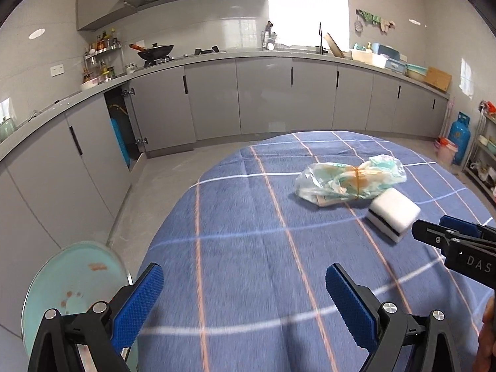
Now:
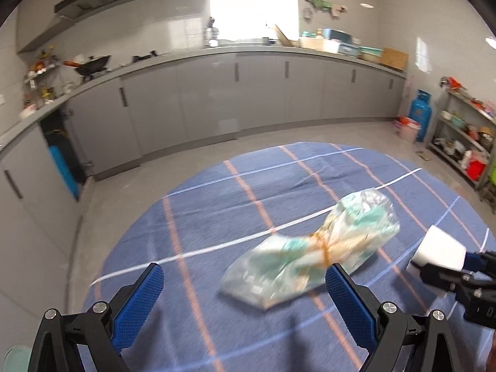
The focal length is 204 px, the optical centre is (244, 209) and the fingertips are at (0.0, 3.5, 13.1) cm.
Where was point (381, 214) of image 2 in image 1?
[392, 165]
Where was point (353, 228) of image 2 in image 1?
[374, 167]
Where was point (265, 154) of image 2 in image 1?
[319, 133]
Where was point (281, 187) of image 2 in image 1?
[329, 152]
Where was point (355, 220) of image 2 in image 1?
[375, 163]
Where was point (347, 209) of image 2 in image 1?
[372, 160]
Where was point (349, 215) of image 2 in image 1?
[372, 162]
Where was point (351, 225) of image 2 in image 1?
[372, 165]
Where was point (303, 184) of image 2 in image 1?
[344, 152]
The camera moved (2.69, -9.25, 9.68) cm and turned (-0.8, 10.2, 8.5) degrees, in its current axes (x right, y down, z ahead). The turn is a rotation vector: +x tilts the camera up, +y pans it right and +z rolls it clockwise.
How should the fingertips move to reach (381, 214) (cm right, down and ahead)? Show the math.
Same point in image 1: (392, 165)
Lens distortion: too large to triangulate
Estimated depth ≈ 14.8 cm
Right of the camera ≈ 11.8 cm
Down from the camera ≈ 0.5 cm
From the fingertips = (right, down, depth) - fingertips = (11.8, 0.5, 14.8) - (0.0, 3.5, 13.1) = (11.8, -3.0, 1.7) cm
Would the fingertips close on that exact spot? no
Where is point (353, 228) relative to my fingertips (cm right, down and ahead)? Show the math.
Same point in image 1: (374, 167)
Lens distortion: too large to triangulate
Estimated depth ≈ 14.1 cm
Right of the camera ≈ 8.4 cm
Down from the camera ≈ 1.5 cm
From the fingertips = (right, down, depth) - fingertips = (8.4, 1.5, 14.1) - (0.0, 3.5, 13.1) = (8.4, -2.0, 1.0) cm
Would the fingertips close on that exact spot? no
